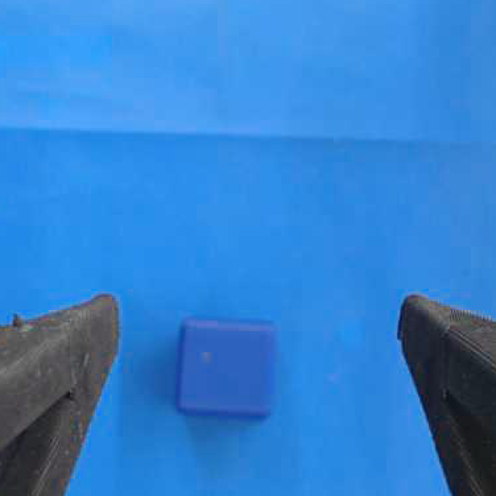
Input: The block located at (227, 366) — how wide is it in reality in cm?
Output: 4.0
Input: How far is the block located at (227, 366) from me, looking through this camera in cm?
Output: 33.7
